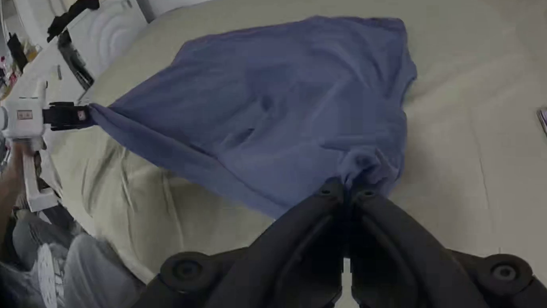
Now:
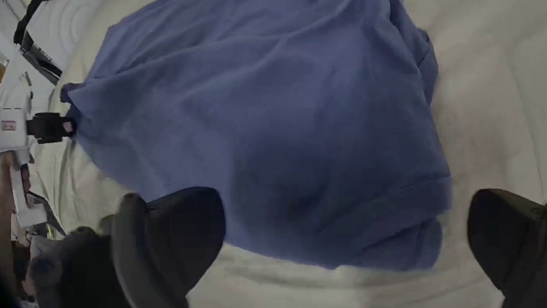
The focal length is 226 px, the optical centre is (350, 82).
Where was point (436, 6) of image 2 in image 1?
[431, 84]
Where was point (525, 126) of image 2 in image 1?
[477, 147]
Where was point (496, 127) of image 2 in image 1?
[459, 147]
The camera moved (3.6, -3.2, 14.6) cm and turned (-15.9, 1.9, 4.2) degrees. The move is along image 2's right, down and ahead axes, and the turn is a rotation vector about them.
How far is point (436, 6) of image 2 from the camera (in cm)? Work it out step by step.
Same point in image 1: (431, 84)
Lens distortion: too large to triangulate
Estimated depth: about 18.4 cm
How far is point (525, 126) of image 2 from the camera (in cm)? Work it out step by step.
Same point in image 1: (477, 147)
Lens distortion: too large to triangulate
Estimated depth: about 12.2 cm
